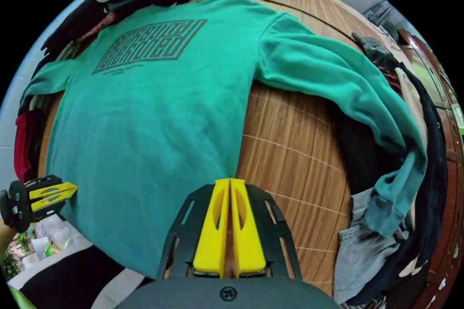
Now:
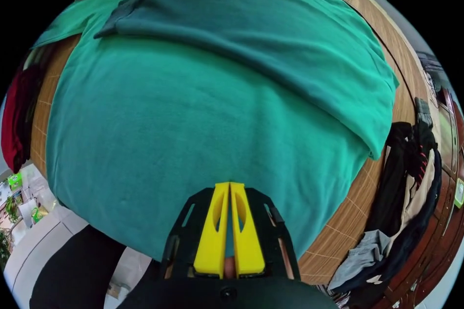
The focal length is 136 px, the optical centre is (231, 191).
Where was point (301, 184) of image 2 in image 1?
[168, 135]
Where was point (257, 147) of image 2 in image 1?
[130, 122]
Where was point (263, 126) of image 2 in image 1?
[133, 108]
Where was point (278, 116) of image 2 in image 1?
[142, 97]
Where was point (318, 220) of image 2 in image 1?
[207, 170]
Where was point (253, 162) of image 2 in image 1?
[128, 133]
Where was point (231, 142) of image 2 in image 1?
[116, 127]
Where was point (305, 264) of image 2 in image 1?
hidden
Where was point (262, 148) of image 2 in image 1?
[132, 122]
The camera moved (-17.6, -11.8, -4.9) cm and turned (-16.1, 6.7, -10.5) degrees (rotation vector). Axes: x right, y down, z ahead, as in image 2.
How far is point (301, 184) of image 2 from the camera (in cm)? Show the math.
Match in image 1: (168, 135)
Lens distortion: too large to triangulate
Estimated depth ≈ 16.9 cm
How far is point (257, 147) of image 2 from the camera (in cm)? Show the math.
Match in image 1: (130, 122)
Lens distortion: too large to triangulate
Estimated depth ≈ 15.1 cm
